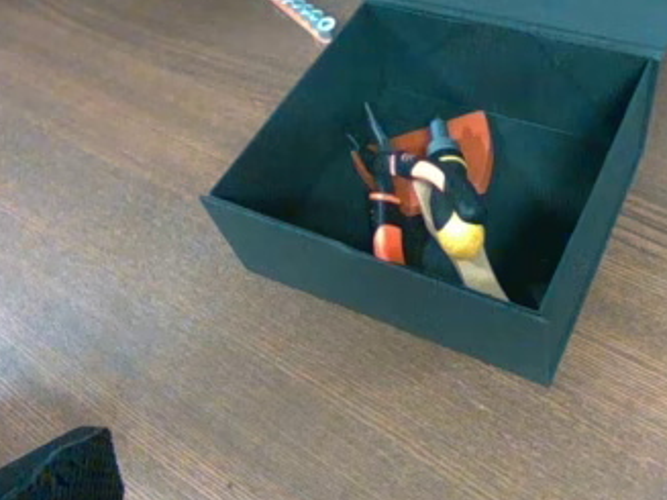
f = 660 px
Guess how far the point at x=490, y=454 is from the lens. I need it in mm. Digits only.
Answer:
338
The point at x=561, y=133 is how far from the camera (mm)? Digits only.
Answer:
436
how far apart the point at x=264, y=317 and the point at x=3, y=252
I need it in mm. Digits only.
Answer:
212
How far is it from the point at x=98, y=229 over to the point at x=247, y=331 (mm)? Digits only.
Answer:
151
